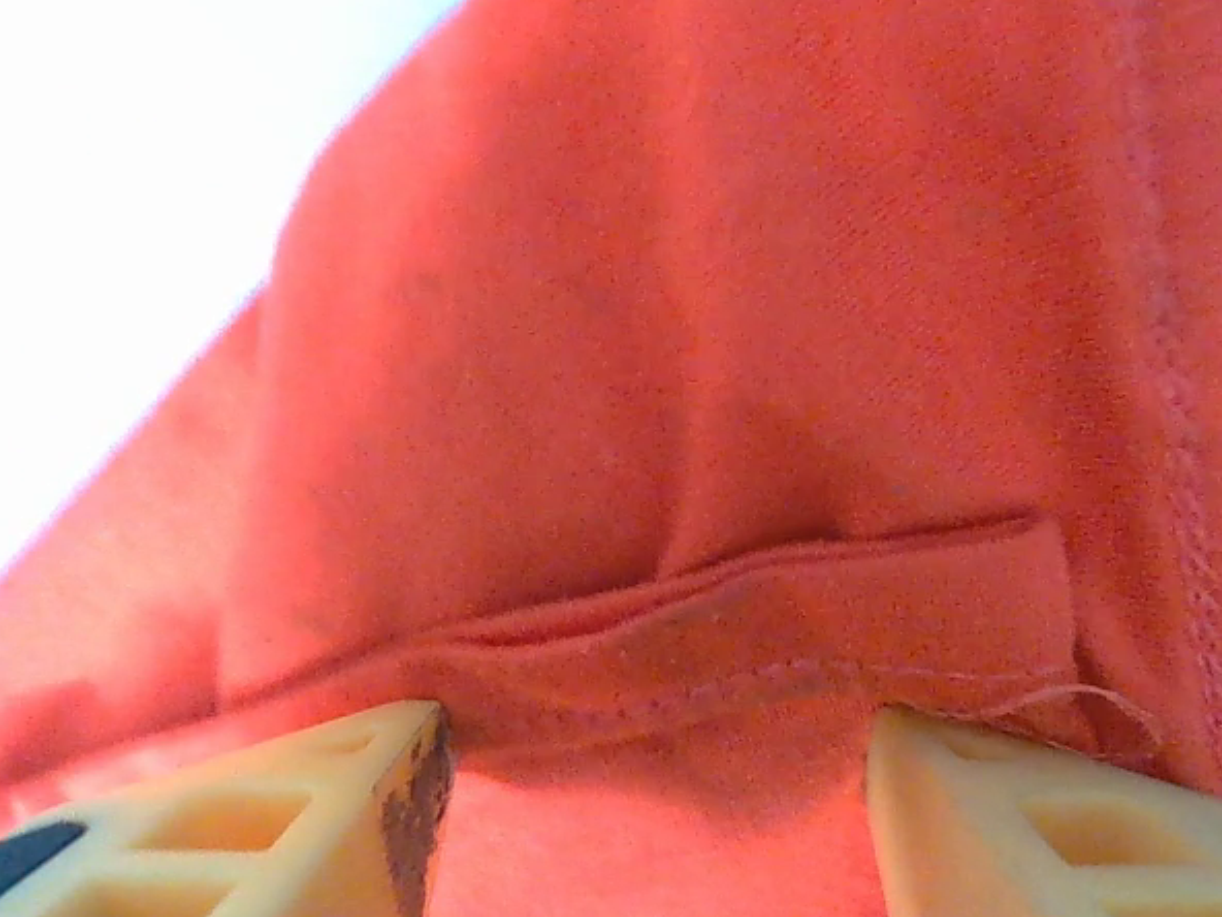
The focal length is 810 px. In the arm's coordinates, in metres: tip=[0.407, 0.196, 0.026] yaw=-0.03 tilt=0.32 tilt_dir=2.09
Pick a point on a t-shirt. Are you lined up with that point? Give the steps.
T-shirt: pixel (777, 618)
Where the gripper would land: (660, 742)
Offset right in the image: about 0.013 m
Offset up in the image: about 0.018 m
Image right, in the arm's axes = (cos(yaw), sin(yaw)) = (cos(-0.03), sin(-0.03)) = (1.000, -0.030)
Image up, in the arm's axes = (-sin(yaw), cos(yaw)) = (0.030, 1.000)
Move = offset right * image right + offset up * image up = 0.013 * (1.000, -0.030) + 0.018 * (0.030, 1.000) = (0.014, 0.018) m
New position = tip + move = (0.407, 0.196) + (0.014, 0.018) = (0.421, 0.214) m
Distance to move = sqrt(0.014^2 + 0.018^2) = 0.023 m
Lined up (within 0.02 m)? 0.023 >= 0.02, so no
